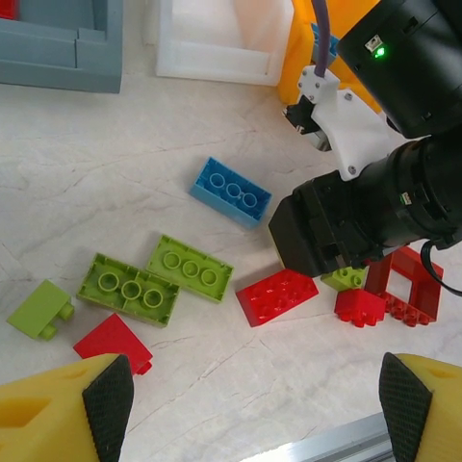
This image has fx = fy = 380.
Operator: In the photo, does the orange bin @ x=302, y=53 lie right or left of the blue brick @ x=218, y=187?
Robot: right
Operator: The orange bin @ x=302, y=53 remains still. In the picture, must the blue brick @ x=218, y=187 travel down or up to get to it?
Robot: up
